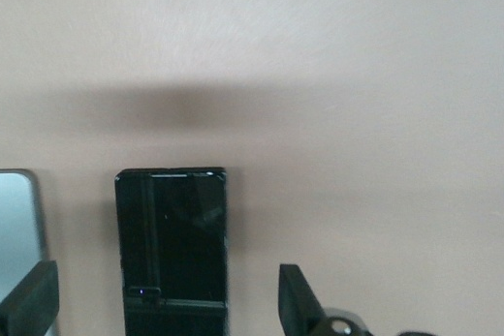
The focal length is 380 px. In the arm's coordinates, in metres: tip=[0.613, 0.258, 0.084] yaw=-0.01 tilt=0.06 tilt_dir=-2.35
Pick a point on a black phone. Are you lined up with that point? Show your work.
Black phone: pixel (172, 209)
Where the gripper would land: (183, 213)
Error right in the picture ≈ -0.007 m
Error up in the picture ≈ 0.003 m
Picture right, in the arm's axes = (cos(yaw), sin(yaw)) = (cos(-0.01), sin(-0.01)) = (1.000, -0.010)
Picture up, in the arm's axes = (-sin(yaw), cos(yaw)) = (0.010, 1.000)
Move = error right × picture right + error up × picture up = -0.007 × (1.000, -0.010) + 0.003 × (0.010, 1.000) = (-0.007, 0.003) m
New position = tip + move = (0.613, 0.258) + (-0.007, 0.003) = (0.606, 0.261) m
Length of the move = √((-0.007)² + 0.003²) = 0.008 m
Lined up (within 0.02 m)? 0.008 < 0.02, so yes
